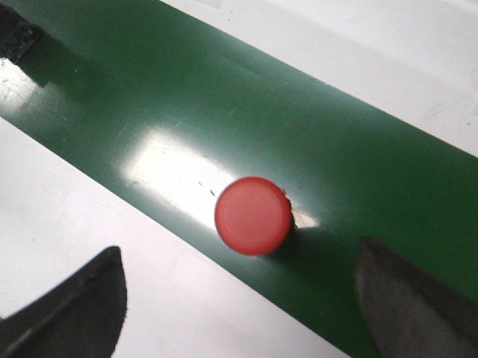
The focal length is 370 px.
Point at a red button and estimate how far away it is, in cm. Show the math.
Pixel: (252, 215)
Edges: (253, 177), (253, 254)
Apparent size = 254 - 177 = 77 px
Actual size ~ 3.4 cm
Distance from the camera = focal length * actual size / apparent size = 370 * 3.4 / 77 = 16.3 cm
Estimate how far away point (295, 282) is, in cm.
24.1
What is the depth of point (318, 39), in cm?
34.3
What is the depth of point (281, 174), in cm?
25.5
